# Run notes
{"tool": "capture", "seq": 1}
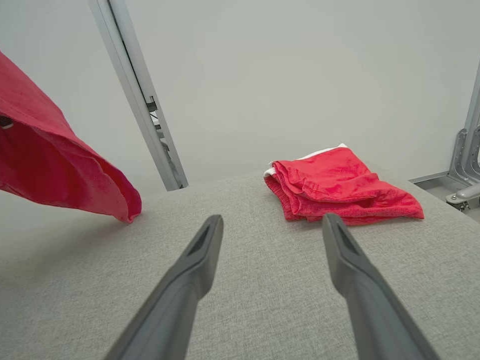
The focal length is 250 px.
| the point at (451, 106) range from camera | 29.2 in |
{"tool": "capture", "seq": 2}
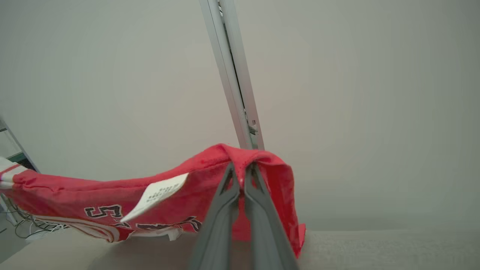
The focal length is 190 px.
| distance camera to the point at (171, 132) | 22.1 in |
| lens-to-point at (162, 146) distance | 23.0 in |
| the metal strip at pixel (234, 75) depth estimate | 18.5 in |
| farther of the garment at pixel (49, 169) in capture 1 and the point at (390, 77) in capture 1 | the point at (390, 77) in capture 1 |
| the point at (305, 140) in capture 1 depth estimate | 29.6 in |
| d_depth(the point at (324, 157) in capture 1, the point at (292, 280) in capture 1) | 5.6 in |
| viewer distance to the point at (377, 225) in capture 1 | 10.3 in |
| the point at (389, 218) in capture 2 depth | 19.3 in |
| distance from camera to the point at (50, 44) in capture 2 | 21.4 in |
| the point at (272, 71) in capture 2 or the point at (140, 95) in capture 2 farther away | the point at (140, 95) in capture 2 |
